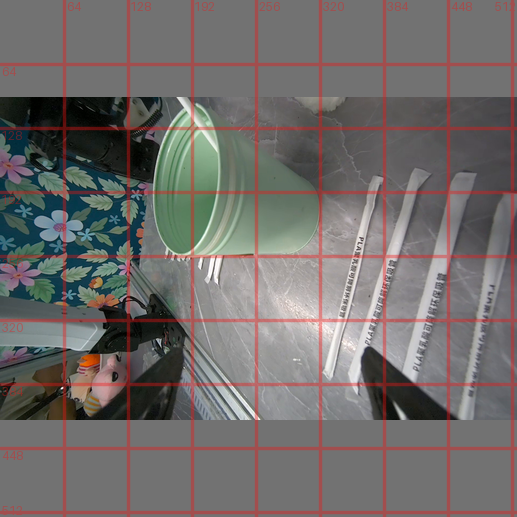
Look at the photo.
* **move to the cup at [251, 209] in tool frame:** 1.2 cm left, 5.5 cm up and 7.6 cm forward
